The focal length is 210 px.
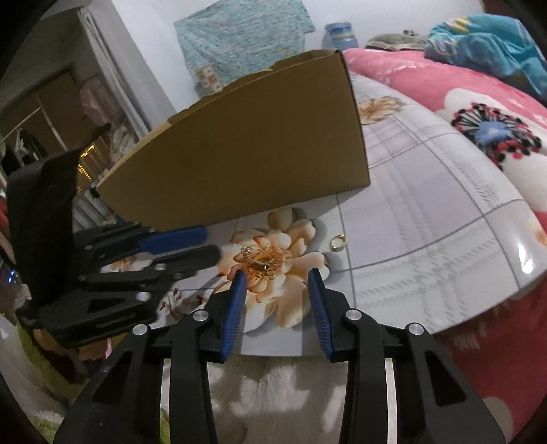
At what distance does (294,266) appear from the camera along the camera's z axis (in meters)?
0.147

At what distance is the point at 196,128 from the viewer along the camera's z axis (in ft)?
0.436

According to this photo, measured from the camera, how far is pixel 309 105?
0.390 feet

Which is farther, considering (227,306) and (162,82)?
(162,82)

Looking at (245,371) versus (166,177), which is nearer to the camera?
(245,371)

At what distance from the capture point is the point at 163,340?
63 millimetres

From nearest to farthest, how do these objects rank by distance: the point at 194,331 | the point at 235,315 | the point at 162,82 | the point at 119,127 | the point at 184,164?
the point at 194,331 → the point at 235,315 → the point at 184,164 → the point at 162,82 → the point at 119,127

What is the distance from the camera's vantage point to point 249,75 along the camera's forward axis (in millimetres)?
271

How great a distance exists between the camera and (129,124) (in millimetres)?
1469

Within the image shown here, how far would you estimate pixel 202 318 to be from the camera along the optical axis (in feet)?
0.245

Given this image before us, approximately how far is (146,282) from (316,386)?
0.388 feet

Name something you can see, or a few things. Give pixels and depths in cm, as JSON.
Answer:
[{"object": "white rug", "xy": [273, 392], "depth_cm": 10.5}, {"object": "box", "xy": [246, 146], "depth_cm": 14.6}]

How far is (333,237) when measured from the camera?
0.489ft

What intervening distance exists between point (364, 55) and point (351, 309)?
2.393 feet

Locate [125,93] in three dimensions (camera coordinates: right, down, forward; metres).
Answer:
(-1.364, -1.174, 1.208)

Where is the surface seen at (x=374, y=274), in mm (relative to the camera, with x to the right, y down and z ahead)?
(58, 30, 117)

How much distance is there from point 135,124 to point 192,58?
0.914m

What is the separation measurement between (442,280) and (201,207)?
0.680 feet
